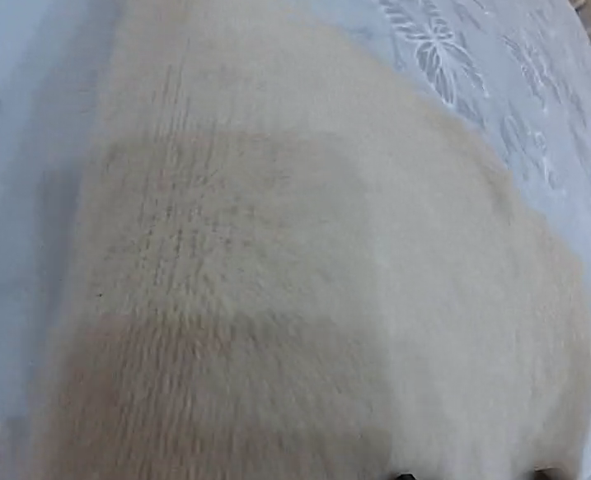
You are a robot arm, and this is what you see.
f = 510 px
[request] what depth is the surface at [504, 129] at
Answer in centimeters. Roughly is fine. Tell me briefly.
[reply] From where the picture was taken, the surface at [504, 129] is about 41 cm away.
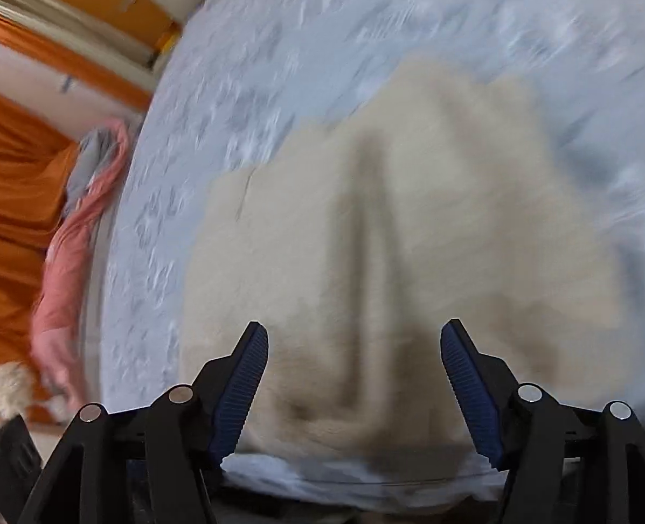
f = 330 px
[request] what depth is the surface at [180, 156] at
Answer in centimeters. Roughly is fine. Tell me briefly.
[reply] From where the picture was taken, the surface at [180, 156] is about 58 cm away.
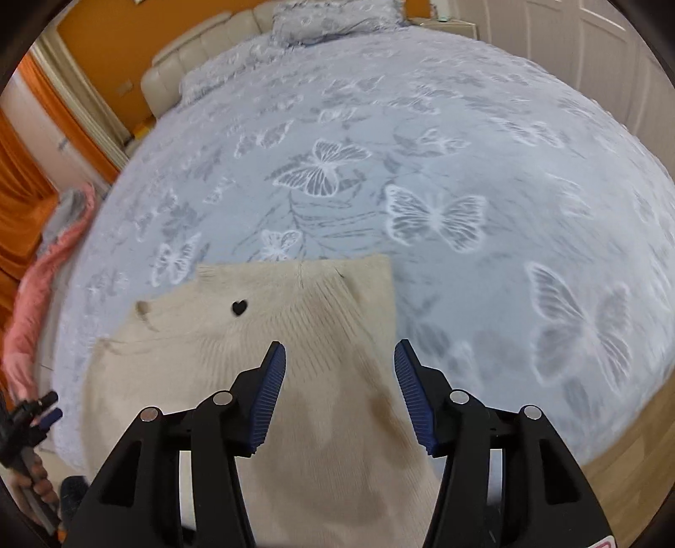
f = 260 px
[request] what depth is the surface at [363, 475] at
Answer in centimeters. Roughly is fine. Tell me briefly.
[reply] From where the picture was taken, the surface at [363, 475] is about 15 cm away.
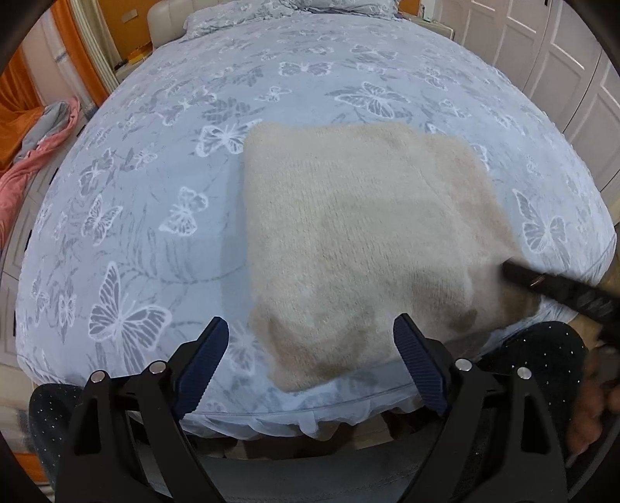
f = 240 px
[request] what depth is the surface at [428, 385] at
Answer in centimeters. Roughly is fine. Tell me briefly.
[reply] From where the picture was taken, the surface at [428, 385] is about 7 cm away.
